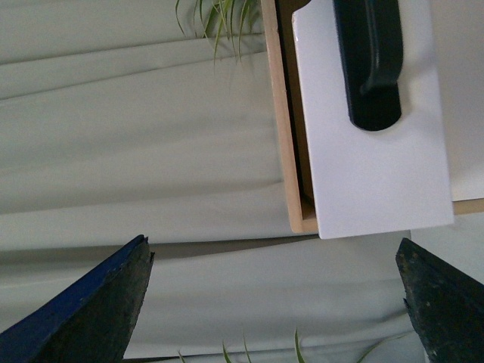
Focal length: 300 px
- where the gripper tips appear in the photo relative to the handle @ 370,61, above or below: Below.
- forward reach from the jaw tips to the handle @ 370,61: 8.3 centimetres.
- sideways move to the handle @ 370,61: Right: 5.5 centimetres.
